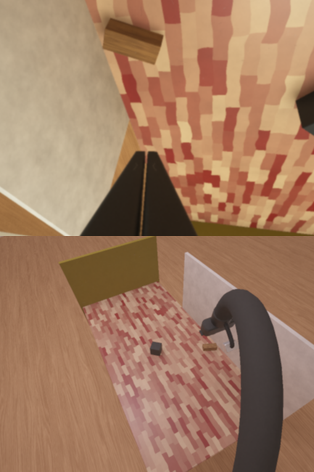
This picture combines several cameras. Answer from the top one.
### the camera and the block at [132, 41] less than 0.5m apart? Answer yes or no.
yes

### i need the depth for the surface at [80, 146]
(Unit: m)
0.731m

